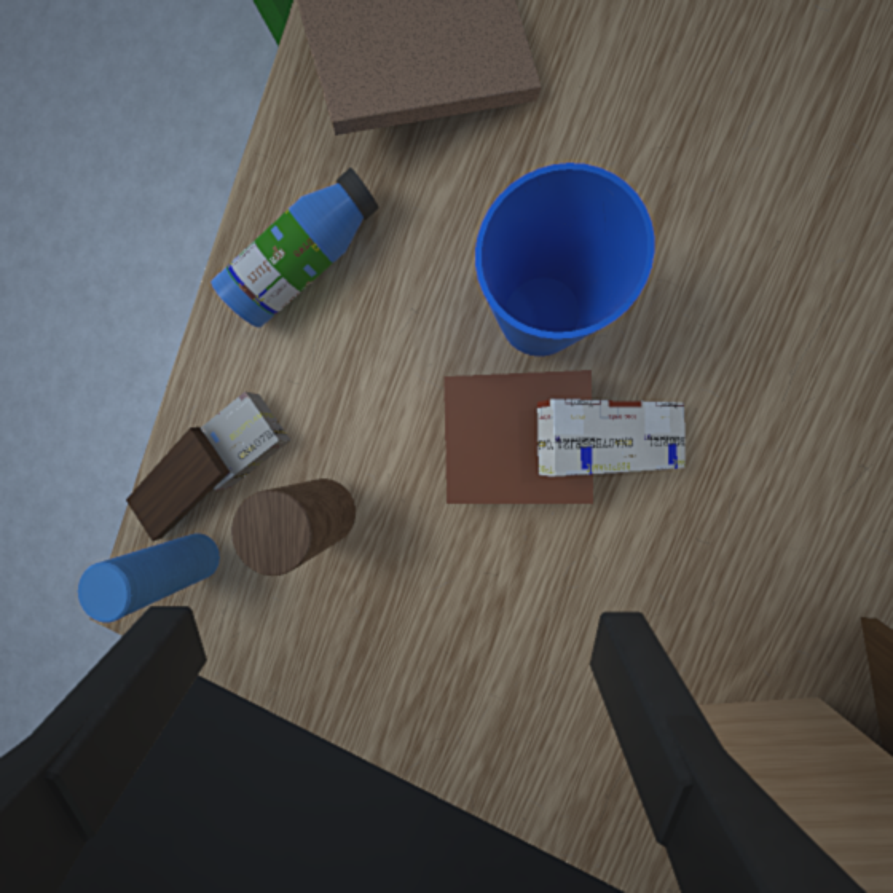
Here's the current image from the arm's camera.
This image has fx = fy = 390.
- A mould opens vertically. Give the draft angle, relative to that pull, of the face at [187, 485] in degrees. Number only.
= 77
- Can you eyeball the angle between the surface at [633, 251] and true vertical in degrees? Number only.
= 7
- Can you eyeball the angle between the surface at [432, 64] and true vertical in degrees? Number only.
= 75
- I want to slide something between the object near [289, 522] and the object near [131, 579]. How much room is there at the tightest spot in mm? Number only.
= 70
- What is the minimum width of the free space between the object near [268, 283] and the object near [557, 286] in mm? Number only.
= 105
